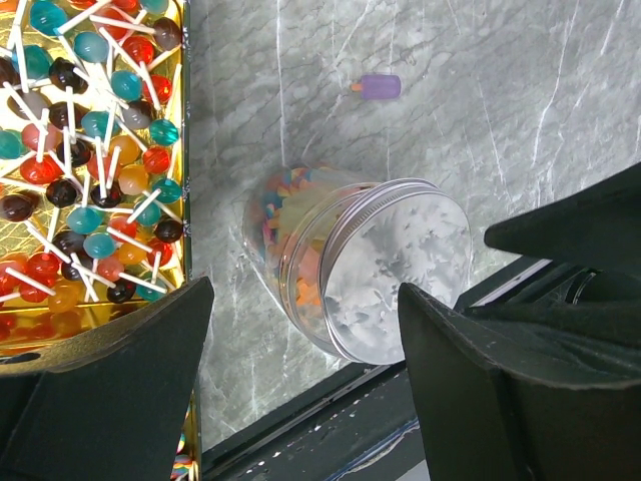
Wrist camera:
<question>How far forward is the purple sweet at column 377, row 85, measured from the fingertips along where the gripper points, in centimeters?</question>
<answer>15.8 centimeters.</answer>
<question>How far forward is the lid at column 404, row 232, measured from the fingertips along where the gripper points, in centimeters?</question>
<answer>2.4 centimeters.</answer>
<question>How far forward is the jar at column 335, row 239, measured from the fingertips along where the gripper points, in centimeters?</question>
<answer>1.8 centimeters.</answer>
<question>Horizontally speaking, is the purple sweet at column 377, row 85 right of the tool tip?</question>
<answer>Yes.</answer>
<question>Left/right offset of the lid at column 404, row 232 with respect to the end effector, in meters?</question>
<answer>Right: 0.040 meters.</answer>
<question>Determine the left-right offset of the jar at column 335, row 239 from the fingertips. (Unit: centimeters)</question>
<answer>Right: 1.2 centimeters.</answer>
